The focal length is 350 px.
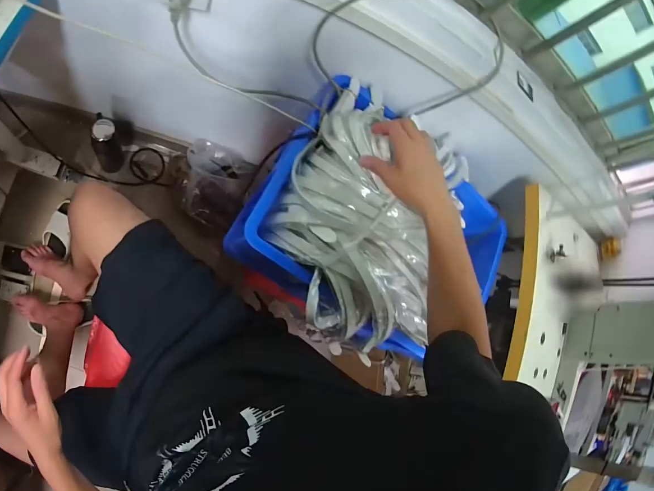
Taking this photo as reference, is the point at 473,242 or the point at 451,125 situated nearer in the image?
the point at 473,242

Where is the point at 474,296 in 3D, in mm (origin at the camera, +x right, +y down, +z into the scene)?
(198, 66, 428)

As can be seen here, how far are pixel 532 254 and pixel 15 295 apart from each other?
141.4 centimetres

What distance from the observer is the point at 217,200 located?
102.7cm

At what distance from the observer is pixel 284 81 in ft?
1.950

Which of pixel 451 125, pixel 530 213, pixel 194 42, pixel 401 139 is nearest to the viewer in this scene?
pixel 401 139

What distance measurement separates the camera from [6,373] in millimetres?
266

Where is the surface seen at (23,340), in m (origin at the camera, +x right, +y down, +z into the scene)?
(-0.910, 0.328, 0.748)

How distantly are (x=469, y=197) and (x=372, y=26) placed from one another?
431 millimetres

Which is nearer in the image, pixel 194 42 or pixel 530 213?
pixel 194 42

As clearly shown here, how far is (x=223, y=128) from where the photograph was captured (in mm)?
906

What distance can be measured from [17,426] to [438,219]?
0.576 m

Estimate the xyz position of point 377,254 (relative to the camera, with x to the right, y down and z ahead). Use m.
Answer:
(0.079, 0.014, 0.539)

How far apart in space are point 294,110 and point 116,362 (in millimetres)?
636

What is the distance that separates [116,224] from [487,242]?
75.8 cm

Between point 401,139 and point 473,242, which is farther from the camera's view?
point 473,242

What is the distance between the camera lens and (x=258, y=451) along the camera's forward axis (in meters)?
0.266

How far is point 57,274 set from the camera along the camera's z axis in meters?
0.757

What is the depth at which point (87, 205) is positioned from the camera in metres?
0.474

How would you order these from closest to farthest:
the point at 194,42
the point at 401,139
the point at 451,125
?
the point at 401,139 < the point at 194,42 < the point at 451,125

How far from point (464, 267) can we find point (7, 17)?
0.743 metres

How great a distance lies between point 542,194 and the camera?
2.327ft

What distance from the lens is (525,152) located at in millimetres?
939
